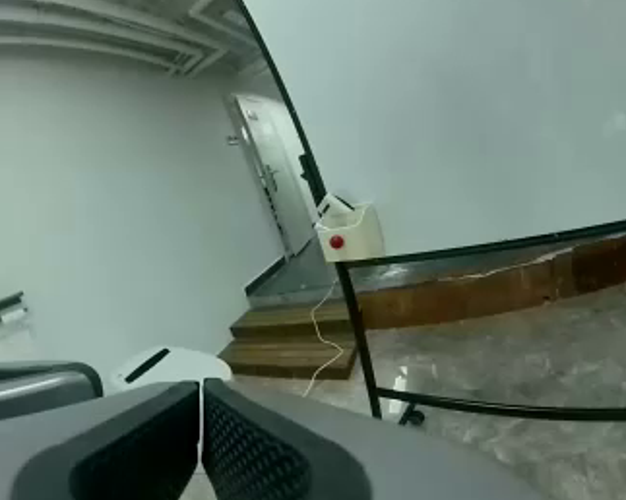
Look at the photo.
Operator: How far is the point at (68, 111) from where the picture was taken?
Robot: 1.242 metres from the camera.
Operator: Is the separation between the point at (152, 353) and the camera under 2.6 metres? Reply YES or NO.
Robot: YES.
